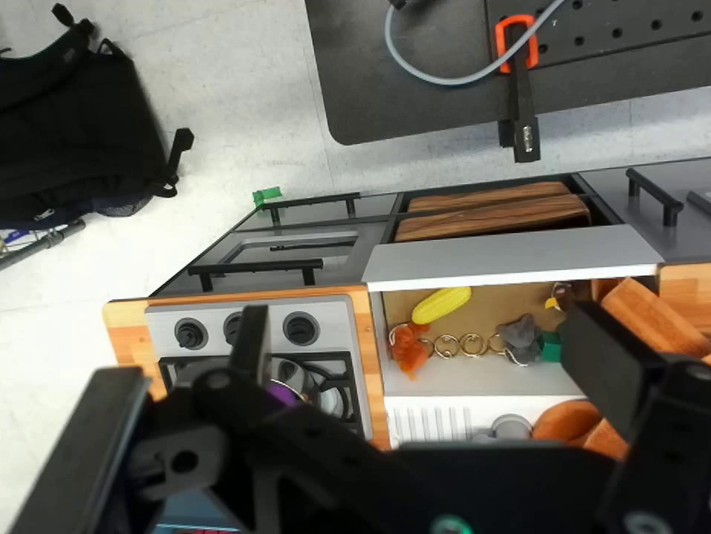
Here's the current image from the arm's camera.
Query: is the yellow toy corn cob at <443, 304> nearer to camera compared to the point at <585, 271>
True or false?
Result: false
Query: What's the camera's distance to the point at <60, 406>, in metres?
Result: 1.797
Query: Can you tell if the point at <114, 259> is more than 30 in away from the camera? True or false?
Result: true
